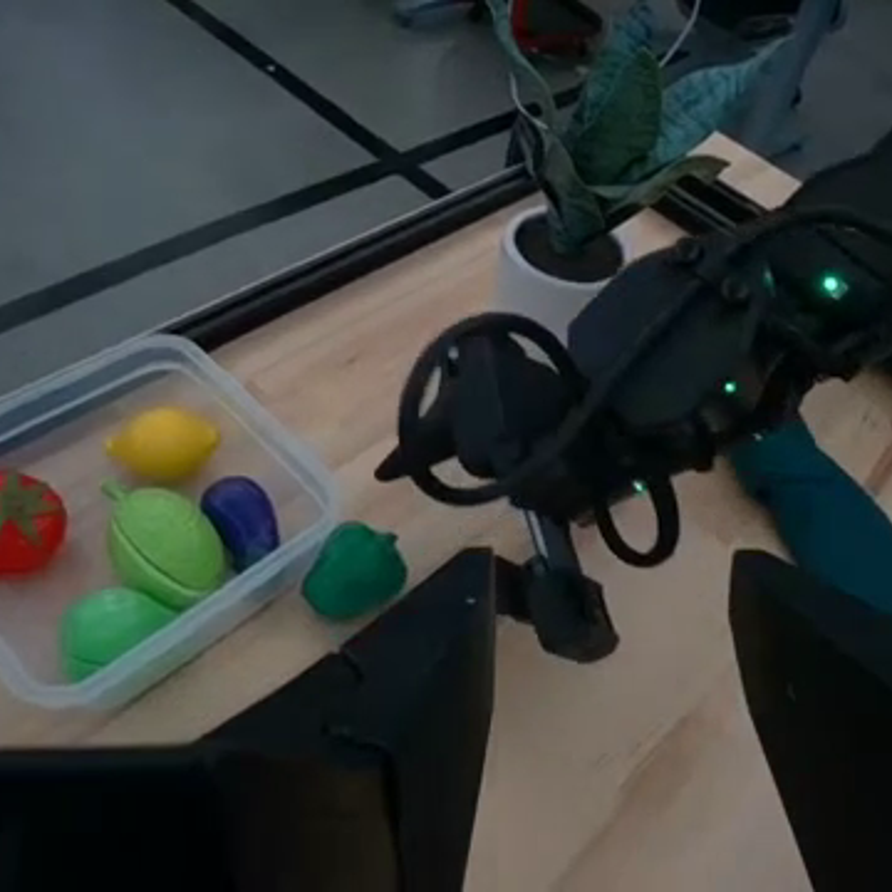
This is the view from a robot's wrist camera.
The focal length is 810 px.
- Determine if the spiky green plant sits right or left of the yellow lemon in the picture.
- right
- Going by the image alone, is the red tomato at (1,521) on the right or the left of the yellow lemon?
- left
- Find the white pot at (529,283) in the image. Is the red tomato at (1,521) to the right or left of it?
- left
